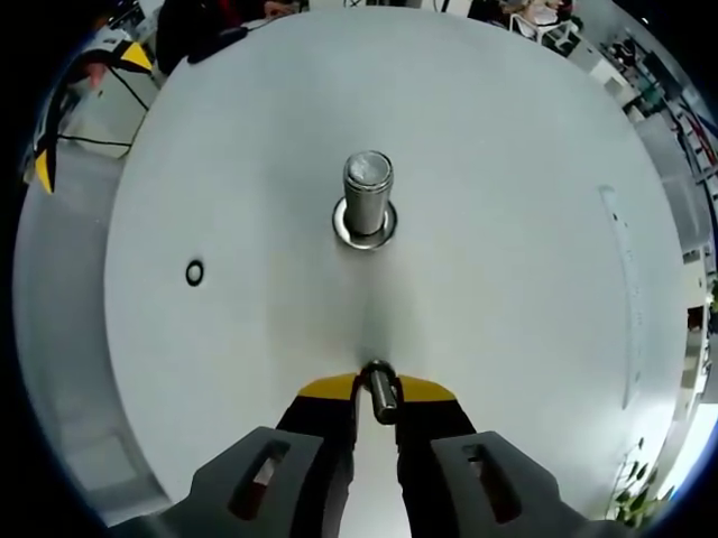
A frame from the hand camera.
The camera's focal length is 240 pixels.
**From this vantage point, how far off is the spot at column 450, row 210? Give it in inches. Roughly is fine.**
6 inches.

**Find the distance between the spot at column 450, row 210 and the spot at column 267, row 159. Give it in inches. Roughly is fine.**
Close to 5 inches.

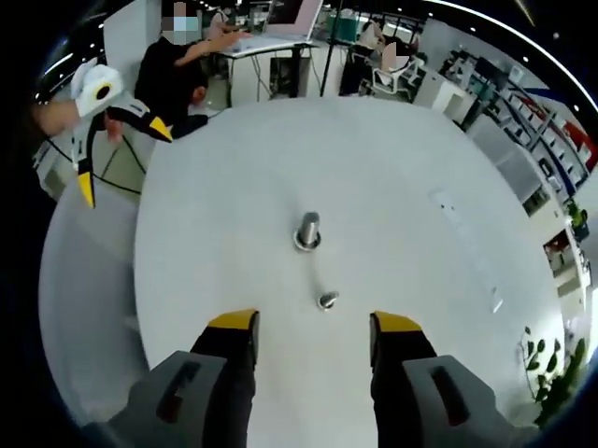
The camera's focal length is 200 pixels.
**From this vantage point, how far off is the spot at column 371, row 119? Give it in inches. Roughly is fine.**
19 inches.

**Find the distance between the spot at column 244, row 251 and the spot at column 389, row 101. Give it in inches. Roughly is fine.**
Close to 30 inches.

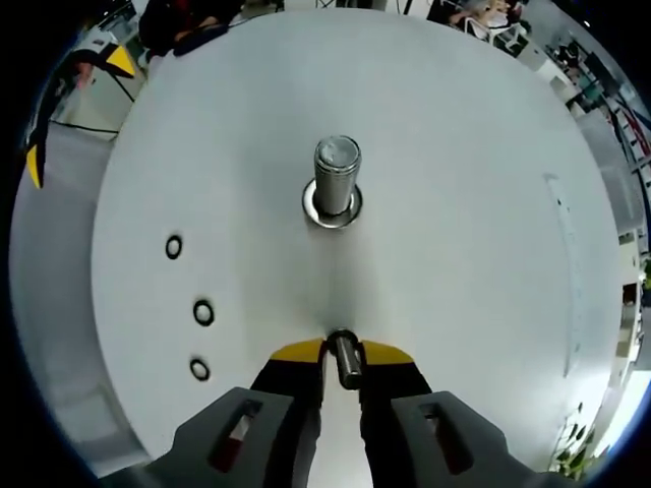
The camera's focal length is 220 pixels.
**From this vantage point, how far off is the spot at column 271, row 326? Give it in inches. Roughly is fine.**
5 inches.

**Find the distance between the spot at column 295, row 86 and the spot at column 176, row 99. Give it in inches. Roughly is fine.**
Close to 6 inches.

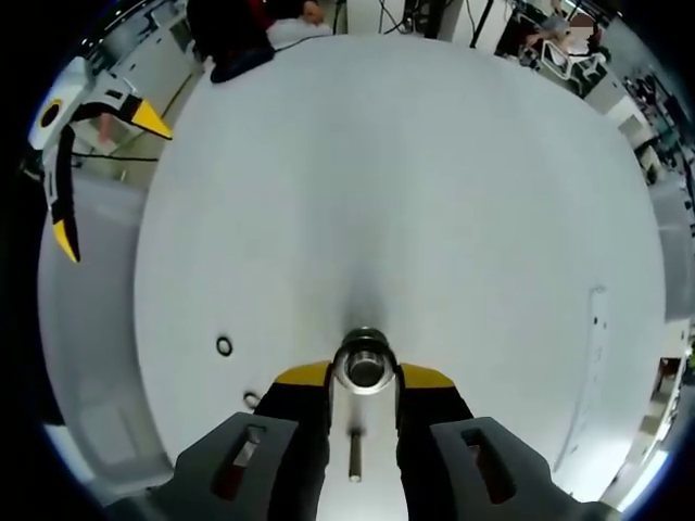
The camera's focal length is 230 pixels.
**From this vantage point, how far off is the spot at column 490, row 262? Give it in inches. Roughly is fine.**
7 inches.

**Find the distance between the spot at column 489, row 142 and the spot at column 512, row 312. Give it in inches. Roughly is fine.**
Close to 7 inches.

